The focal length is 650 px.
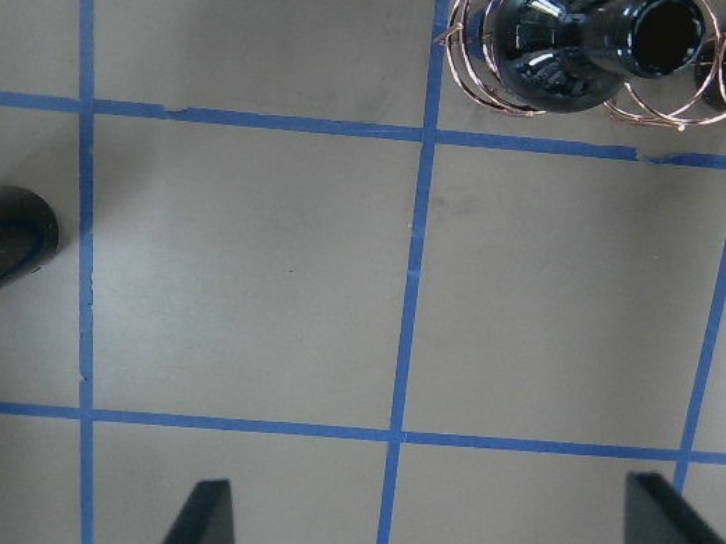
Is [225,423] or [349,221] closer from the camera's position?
[349,221]

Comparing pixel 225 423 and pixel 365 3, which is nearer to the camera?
pixel 365 3

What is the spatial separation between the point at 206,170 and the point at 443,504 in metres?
0.33

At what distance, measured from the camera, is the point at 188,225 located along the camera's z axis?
47.8cm

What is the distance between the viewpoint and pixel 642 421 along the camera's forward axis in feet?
1.70

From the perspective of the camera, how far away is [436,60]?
449mm

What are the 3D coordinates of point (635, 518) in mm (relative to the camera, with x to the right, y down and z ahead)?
(59, 53, 139)

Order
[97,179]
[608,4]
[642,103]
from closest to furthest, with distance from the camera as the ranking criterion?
[608,4], [642,103], [97,179]

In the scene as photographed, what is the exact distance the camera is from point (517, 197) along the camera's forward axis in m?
0.47

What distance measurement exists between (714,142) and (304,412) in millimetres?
369

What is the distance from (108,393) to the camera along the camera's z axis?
0.51m

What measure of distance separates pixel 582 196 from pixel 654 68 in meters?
0.27

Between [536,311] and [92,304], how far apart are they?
13.29 inches

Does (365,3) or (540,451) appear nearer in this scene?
(365,3)

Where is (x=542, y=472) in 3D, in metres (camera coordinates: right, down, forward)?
(0.146, 0.163, 0.528)

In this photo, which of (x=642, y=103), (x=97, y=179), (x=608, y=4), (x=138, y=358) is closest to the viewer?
(x=608, y=4)

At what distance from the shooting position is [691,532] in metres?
0.12

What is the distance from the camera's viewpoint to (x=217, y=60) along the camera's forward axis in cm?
44.9

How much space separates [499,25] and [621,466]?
1.265 ft

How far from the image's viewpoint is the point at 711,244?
0.48m

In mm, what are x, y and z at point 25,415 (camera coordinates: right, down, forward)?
(-265, 113, 515)

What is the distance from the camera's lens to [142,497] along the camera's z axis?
0.53 metres

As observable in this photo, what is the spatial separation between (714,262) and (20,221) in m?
0.50
